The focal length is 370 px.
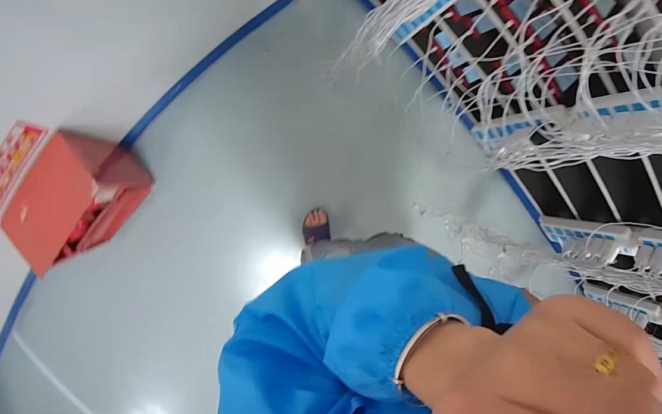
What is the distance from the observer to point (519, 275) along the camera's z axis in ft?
4.760

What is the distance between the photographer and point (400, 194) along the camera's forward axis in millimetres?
1343

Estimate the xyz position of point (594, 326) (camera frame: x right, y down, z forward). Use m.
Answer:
(0.090, 0.044, 0.099)

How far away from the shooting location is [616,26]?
433 mm

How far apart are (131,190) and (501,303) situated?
3.388 feet

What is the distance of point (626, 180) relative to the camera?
677 millimetres

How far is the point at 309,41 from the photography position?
120.4 cm

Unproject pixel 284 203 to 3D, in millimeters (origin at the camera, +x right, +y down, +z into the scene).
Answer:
(-164, -12, 1297)

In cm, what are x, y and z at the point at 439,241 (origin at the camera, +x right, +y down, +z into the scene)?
(43.0, 14.1, 141.2)

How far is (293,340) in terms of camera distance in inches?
11.15

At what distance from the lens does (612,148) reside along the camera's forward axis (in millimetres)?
470

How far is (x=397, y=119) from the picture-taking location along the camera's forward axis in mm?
1237

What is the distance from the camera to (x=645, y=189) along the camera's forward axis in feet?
2.212
